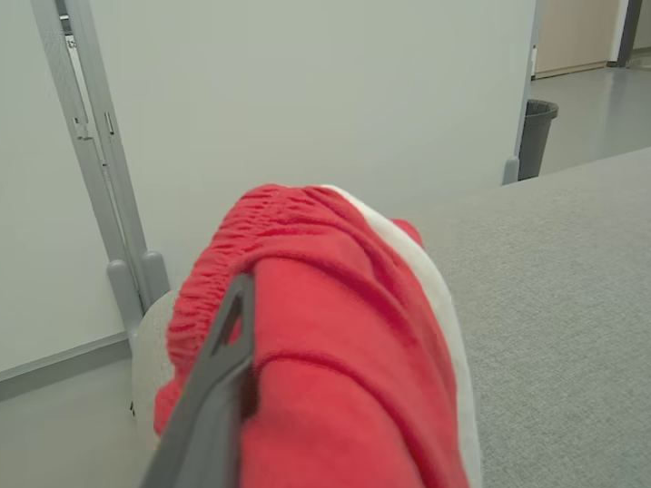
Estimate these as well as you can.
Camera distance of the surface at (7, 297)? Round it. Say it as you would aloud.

Twenty-eight inches

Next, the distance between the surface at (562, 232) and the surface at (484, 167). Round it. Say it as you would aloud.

Twenty-eight inches

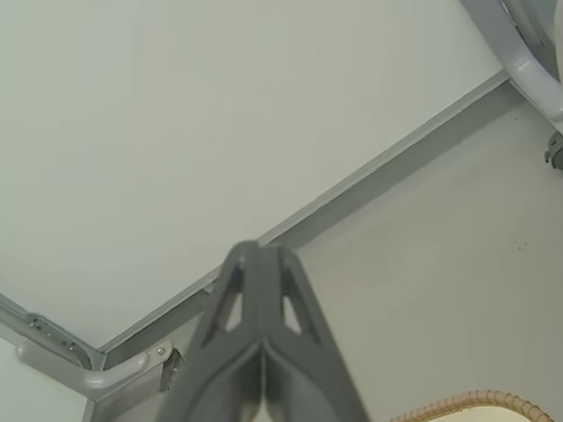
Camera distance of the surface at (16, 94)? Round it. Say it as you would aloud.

Thirty-three inches

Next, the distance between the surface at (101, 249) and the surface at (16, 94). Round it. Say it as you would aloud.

Twelve inches

